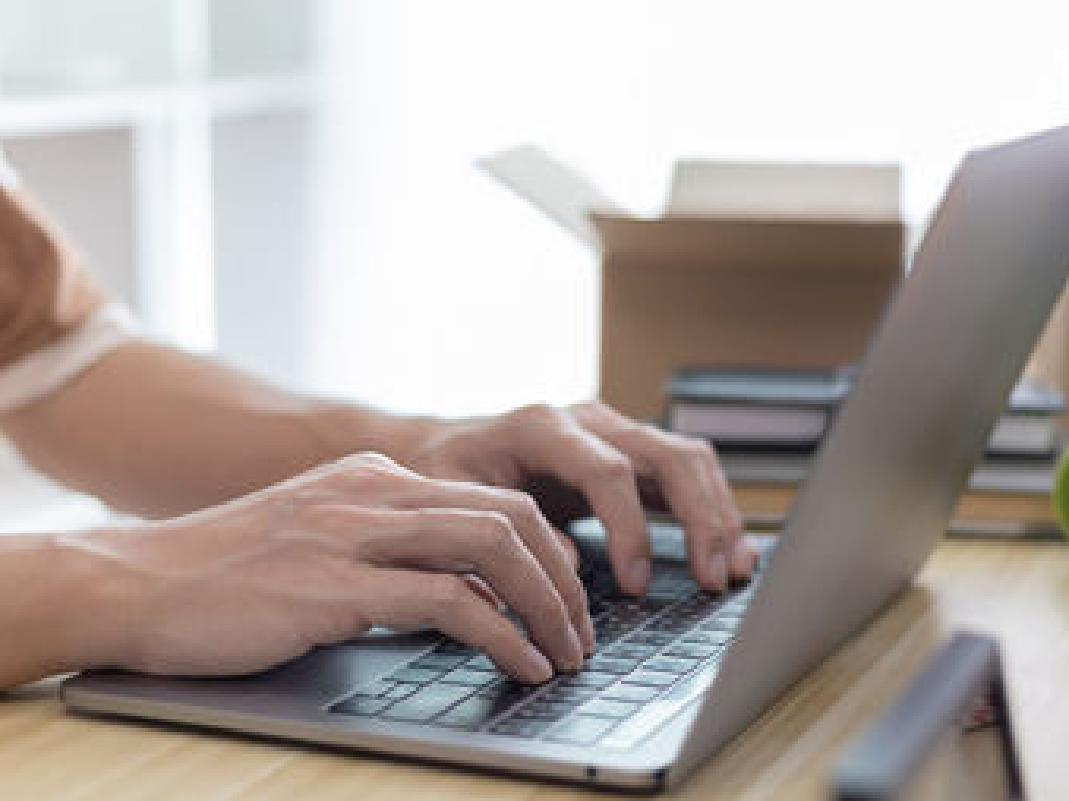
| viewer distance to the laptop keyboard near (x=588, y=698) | 92 centimeters |
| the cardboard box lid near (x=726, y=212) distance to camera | 131 centimeters |
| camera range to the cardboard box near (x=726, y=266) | 135 centimeters |
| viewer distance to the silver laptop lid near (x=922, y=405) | 92 centimeters |
